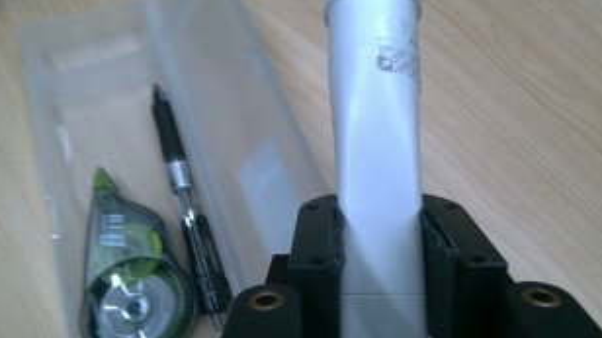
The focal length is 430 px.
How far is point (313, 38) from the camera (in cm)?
27.6
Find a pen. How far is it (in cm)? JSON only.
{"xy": [194, 221], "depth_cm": 21.2}
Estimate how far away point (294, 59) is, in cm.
26.7
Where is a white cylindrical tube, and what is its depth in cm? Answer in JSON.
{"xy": [380, 241], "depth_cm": 9.0}
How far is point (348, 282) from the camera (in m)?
0.09
